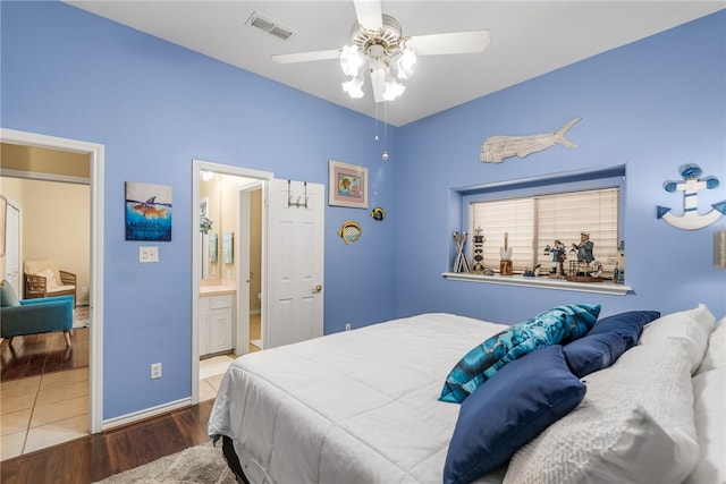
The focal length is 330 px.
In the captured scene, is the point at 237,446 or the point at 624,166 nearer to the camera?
the point at 237,446

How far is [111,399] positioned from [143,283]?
853 millimetres

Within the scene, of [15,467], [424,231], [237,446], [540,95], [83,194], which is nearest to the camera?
[237,446]

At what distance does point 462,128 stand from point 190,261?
3122 millimetres

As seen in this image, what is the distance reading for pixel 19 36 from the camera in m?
2.10

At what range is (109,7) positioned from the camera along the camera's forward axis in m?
2.29

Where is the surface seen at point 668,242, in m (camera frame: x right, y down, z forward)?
(2.28, 0.00, 2.47)

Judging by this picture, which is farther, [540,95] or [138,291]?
[540,95]

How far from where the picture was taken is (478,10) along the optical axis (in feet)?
7.55

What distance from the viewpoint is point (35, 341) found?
4.34 meters

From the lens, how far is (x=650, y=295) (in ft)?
8.36

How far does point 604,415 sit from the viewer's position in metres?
0.73

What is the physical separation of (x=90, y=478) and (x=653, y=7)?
4619 millimetres

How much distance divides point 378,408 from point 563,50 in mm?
3124

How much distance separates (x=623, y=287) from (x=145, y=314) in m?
3.77

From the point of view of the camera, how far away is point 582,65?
2.89 metres

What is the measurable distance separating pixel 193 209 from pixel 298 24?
168 centimetres

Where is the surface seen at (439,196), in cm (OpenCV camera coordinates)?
(92, -55, 399)

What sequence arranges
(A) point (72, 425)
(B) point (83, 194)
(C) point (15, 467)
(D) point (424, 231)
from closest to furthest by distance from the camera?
1. (C) point (15, 467)
2. (A) point (72, 425)
3. (D) point (424, 231)
4. (B) point (83, 194)

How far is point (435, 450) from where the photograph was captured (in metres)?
1.04

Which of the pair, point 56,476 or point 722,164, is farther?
point 722,164

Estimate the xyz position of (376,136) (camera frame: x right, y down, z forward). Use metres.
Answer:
(0.17, -1.35, 4.24)

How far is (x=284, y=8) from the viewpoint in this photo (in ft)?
7.53
